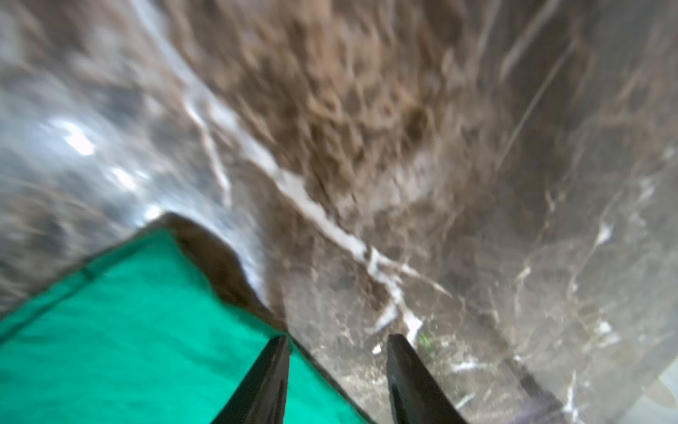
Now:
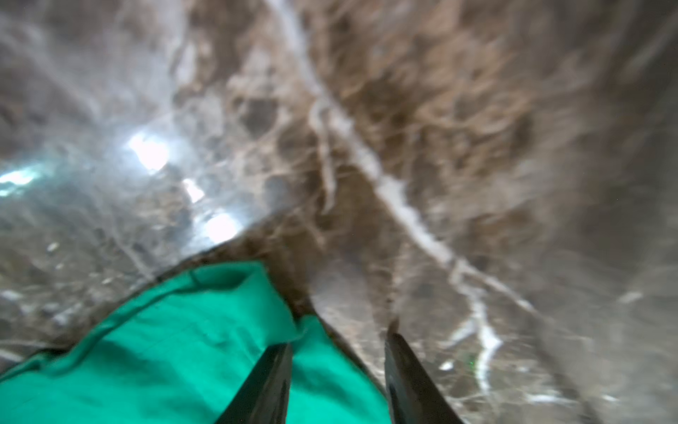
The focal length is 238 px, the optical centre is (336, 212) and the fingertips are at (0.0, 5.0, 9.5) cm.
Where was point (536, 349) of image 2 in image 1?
[454, 325]
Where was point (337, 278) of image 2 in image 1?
[251, 278]
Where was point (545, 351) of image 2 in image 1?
[462, 326]
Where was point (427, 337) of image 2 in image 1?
[353, 325]
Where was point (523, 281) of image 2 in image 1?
[433, 267]
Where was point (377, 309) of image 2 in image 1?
[300, 305]
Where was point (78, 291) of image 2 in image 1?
out of view
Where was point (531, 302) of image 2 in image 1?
[444, 285]
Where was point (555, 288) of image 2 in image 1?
[463, 271]
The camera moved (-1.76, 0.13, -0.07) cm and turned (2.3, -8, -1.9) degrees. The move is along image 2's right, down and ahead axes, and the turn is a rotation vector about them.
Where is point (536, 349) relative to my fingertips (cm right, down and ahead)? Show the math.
Same point in image 1: (454, 325)
Lens distortion: small
Without the rotation = (454, 325) rotated by (-2.3, 8, 1.9) degrees = (497, 352)
Parallax in x = 497 − 536 = -39 px
Pixels from centre = 497 − 336 = 161 px
Depth = (focal length × move right − pixels from centre × move ahead) ÷ parallax = (238 × (-1.76) − 161 × (-0.07)) ÷ (-39) = (-418.88 − (-11.27)) ÷ (-39) = -407.61 ÷ (-39) = 10.5 cm
Right of the camera ≈ 8.9 cm
Down from the camera ≈ 5.7 cm
Offset = (right, down, depth) − fingertips = (8.9, 5.7, 10.5) − (0.0, 5.0, 9.5) = (8.9, 0.7, 1.0) cm
Is that point where the fingertips would close? no
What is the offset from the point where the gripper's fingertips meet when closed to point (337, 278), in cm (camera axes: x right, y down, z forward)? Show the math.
Same point in image 1: (251, 278)
Lens distortion: small
Without the rotation = (251, 278) rotated by (-2.3, 8, 1.9) degrees = (284, 283)
Parallax in x = 284 − 337 = -53 px
Pixels from centre = 284 − 336 = -52 px
Depth = (focal length × move right − pixels from centre × move ahead) ÷ parallax = (238 × (-1.76) − (-52) × (-0.07)) ÷ (-53) = (-418.88 − 3.64) ÷ (-53) = -422.52 ÷ (-53) = 8.0 cm
Right of the camera = (x − centre x) × depth ÷ focal length = (337 − 336) × 8.0 ÷ 238 = 0.0 cm
Down from the camera = (y − centre y) × depth ÷ focal length = (278 − 212) × 8.0 ÷ 238 = 2.2 cm
Offset = (right, down, depth) − fingertips = (0.0, 2.2, 8.0) − (0.0, 5.0, 9.5) = (0.0, -2.8, -1.5) cm
Is that point where the fingertips would close? no
